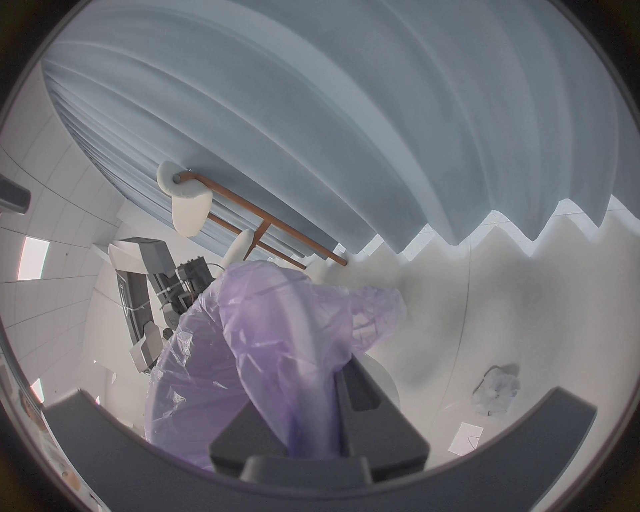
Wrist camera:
closest between the spot at (304, 173) and the spot at (320, 234) = The spot at (304, 173)
closest between the spot at (395, 132) and the spot at (279, 135) = The spot at (395, 132)
closest between the spot at (302, 236) and the spot at (437, 145) = The spot at (437, 145)
sensor-to-spot at (463, 258) distance = 37.3 centimetres
